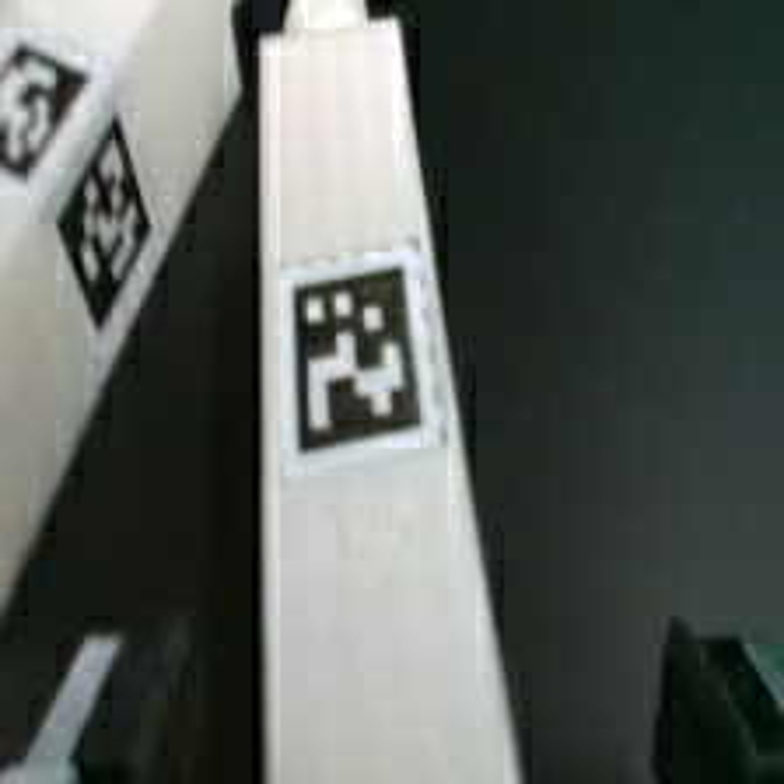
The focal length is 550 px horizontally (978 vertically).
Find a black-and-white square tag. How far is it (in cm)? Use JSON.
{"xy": [103, 225], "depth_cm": 12.0}
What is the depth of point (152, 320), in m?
0.13
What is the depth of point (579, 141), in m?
0.15
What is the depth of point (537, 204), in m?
0.15
